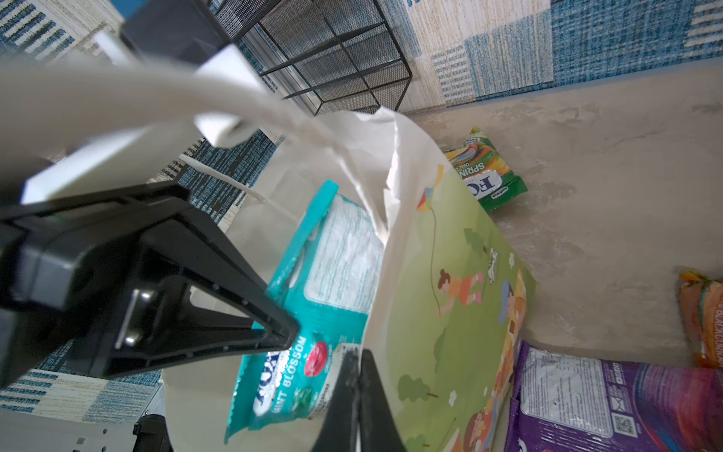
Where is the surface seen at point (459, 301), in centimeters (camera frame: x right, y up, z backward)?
(6.4, -4.6, -15.8)

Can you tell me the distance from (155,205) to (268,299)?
0.07 meters

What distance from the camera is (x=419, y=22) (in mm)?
478

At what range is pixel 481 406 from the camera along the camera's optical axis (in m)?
0.20

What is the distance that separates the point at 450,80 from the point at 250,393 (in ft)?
1.96

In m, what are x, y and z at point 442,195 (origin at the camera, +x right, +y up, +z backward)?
(0.047, 0.014, -0.138)

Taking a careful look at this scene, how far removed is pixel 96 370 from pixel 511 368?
302 mm

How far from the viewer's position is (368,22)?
51.9 centimetres

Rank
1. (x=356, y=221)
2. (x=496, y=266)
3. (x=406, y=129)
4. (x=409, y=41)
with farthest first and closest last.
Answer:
(x=409, y=41) → (x=496, y=266) → (x=356, y=221) → (x=406, y=129)

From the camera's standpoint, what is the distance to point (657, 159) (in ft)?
0.96

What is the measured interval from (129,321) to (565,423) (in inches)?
12.13

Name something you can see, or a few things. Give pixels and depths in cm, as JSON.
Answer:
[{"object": "green art", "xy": [450, 293], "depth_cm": 15.0}, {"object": "purple packet", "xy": [606, 403], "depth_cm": 20.2}, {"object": "teal snack packet", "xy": [313, 305], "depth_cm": 13.7}, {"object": "green packet", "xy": [485, 172], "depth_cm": 37.2}]

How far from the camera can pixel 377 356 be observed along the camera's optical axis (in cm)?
10.5

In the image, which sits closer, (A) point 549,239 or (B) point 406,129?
(B) point 406,129

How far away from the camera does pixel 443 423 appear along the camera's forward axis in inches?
5.99

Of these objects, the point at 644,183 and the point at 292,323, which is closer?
the point at 292,323

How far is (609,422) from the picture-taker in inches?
7.70

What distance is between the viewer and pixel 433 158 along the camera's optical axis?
0.434 feet
